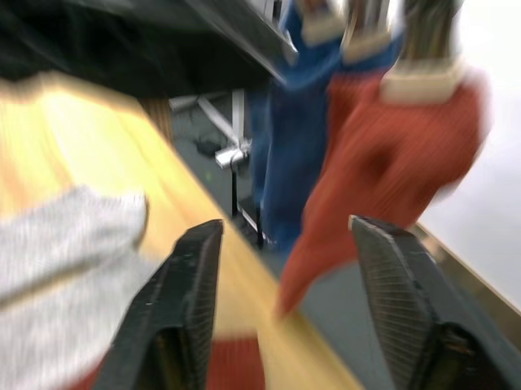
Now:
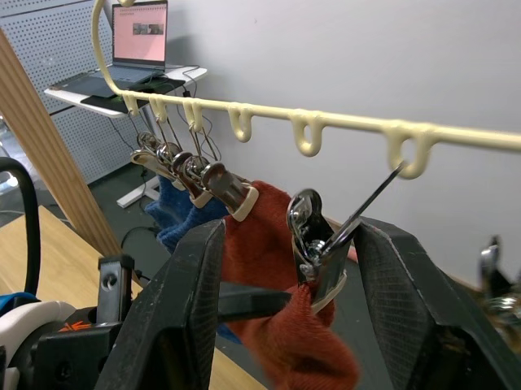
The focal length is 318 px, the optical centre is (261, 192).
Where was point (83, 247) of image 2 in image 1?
[137, 116]
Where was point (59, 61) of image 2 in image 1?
out of view
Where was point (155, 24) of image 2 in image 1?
out of view
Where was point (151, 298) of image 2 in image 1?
on the gripper
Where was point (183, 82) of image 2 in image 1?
out of view
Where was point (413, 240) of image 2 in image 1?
on the gripper
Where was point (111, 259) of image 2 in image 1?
moved
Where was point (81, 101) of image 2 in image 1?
out of view
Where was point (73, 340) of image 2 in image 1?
moved
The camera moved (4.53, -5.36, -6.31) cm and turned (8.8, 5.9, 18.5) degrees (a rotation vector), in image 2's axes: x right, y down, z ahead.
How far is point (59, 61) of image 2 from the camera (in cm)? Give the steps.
Same point in image 1: out of view, so can't triangulate
Depth by eye: about 129.2 cm
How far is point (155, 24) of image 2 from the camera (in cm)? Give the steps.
Same point in image 1: out of view, so can't triangulate
Depth by eye: about 109.4 cm
